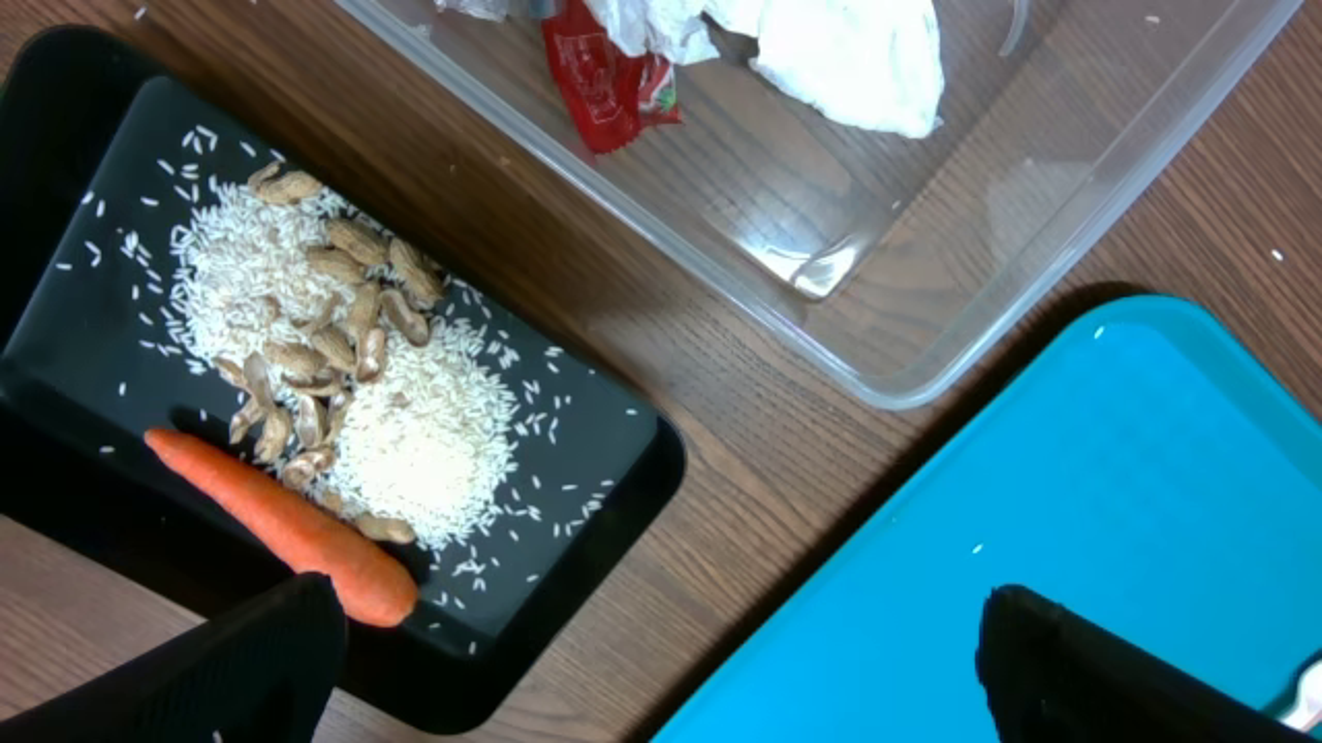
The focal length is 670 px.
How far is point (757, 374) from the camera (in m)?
0.30
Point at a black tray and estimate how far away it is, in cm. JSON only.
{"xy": [600, 496], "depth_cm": 31.4}
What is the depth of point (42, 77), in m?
0.23
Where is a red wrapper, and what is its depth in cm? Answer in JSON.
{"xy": [595, 75], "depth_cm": 23.1}
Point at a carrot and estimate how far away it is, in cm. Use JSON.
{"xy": [279, 525], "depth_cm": 29.1}
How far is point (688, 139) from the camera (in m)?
0.27
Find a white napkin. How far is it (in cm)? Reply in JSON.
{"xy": [847, 50], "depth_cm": 25.0}
